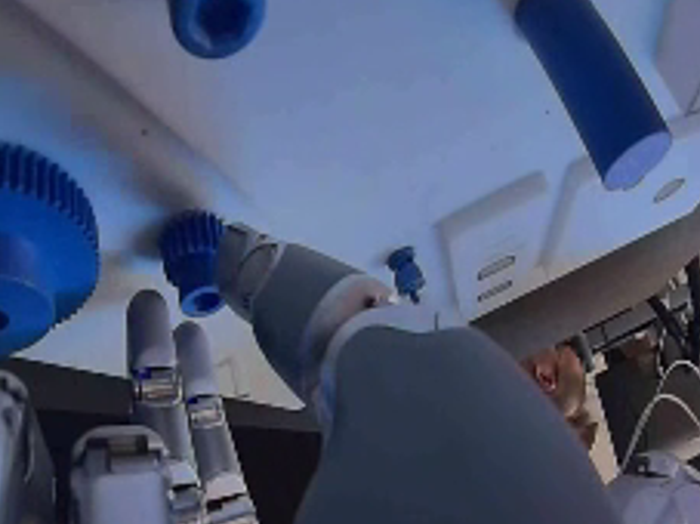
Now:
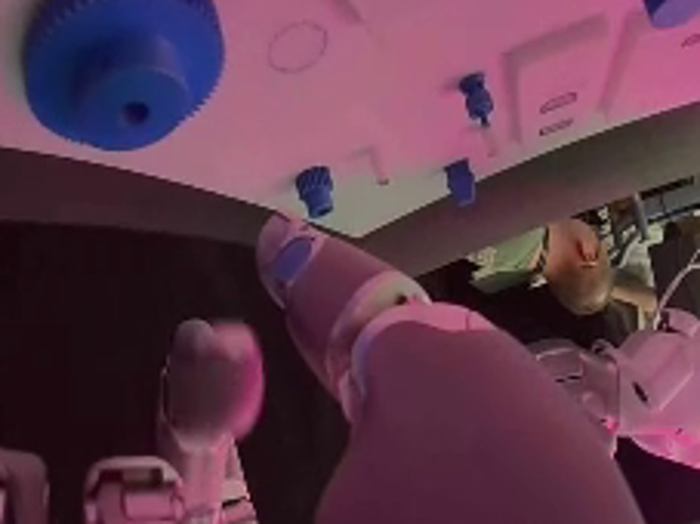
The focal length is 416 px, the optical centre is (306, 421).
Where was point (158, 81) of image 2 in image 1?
[11, 289]
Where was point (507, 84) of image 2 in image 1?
[439, 256]
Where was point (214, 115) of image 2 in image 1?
[109, 307]
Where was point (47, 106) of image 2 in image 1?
out of view
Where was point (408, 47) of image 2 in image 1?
[322, 227]
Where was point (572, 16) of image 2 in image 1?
[505, 176]
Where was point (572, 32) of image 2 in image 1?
[506, 193]
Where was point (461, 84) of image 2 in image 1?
[389, 260]
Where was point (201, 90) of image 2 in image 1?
[72, 293]
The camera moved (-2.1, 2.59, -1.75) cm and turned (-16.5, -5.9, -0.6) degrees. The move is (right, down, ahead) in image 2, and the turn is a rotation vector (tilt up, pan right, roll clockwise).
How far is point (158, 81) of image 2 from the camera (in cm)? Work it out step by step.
Same point in image 1: (11, 289)
Lens distortion: too large to triangulate
Depth ≈ 9.7 cm
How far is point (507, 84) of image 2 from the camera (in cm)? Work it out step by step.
Same point in image 1: (439, 256)
Lens distortion: too large to triangulate
Depth ≈ 18.1 cm
